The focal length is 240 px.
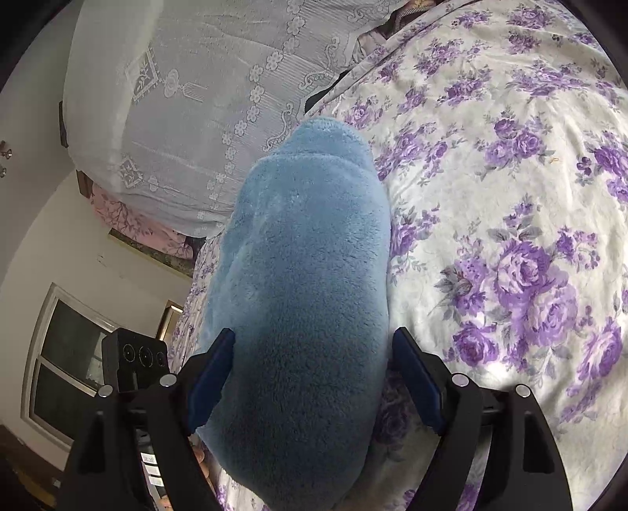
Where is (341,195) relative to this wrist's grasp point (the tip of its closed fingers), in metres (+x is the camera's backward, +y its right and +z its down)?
(-0.009, 0.014, -0.079)

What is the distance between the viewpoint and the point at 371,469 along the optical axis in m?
0.082

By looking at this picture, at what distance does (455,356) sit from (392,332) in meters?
0.039

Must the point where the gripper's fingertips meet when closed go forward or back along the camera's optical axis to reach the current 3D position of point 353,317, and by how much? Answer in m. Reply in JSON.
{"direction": "back", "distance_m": 0.024}

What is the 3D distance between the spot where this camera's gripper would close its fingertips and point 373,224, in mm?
69

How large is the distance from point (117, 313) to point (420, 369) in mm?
1866

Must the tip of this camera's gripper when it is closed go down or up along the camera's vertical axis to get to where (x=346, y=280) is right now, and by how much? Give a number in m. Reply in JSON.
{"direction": "up", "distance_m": 0.030}

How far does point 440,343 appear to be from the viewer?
9.4 centimetres

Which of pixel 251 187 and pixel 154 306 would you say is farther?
pixel 154 306

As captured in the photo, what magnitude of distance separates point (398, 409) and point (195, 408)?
0.085m

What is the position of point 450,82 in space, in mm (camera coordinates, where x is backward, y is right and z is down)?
(-158, 133, -183)

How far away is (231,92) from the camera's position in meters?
0.496

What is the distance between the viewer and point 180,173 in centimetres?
73.8

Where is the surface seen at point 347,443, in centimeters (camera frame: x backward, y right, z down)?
(-8.2, 1.3, 7.5)

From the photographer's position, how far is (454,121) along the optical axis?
0.143 m

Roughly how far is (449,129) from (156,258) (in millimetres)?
1899

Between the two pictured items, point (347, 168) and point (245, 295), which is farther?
point (347, 168)

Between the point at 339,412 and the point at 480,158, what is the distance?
157mm

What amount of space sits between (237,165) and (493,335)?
80.0 centimetres

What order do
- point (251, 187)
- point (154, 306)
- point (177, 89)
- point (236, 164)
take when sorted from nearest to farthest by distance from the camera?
point (251, 187), point (177, 89), point (236, 164), point (154, 306)

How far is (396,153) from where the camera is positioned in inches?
7.70

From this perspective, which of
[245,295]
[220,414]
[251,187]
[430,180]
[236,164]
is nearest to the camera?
[220,414]

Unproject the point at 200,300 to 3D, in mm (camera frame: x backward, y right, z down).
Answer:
(-741, -387, 110)

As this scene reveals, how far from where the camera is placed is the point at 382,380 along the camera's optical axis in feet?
0.331

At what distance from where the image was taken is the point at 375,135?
0.820 ft

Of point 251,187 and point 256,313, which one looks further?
point 251,187

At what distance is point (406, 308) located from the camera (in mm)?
119
